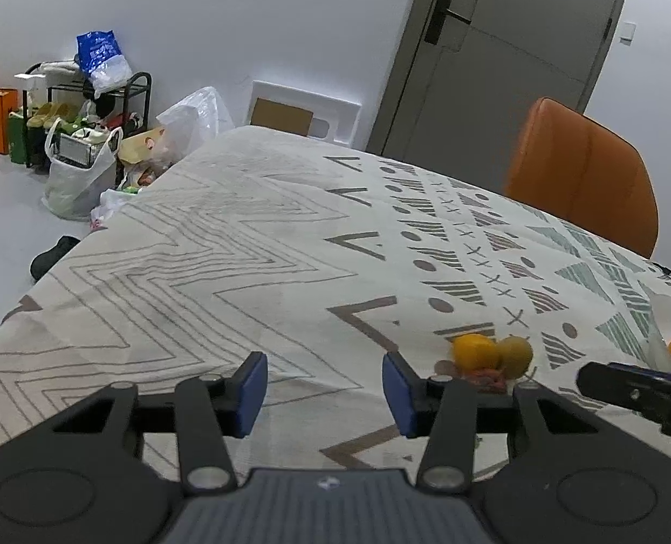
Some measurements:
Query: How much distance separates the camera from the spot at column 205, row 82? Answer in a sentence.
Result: The range from the camera to the spot at column 205, row 82 is 151.8 centimetres.
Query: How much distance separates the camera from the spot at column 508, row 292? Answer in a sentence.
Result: The range from the camera to the spot at column 508, row 292 is 29.3 centimetres.
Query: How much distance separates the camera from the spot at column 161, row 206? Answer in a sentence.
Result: The range from the camera to the spot at column 161, row 206 is 27.1 centimetres.
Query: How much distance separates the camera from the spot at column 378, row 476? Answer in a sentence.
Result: The range from the camera to the spot at column 378, row 476 is 6.0 centimetres.
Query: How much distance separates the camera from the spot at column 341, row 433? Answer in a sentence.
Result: The range from the camera to the spot at column 341, row 433 is 17.0 centimetres.
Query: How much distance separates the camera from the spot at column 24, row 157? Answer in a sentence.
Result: The range from the camera to the spot at column 24, row 157 is 147.5 centimetres.
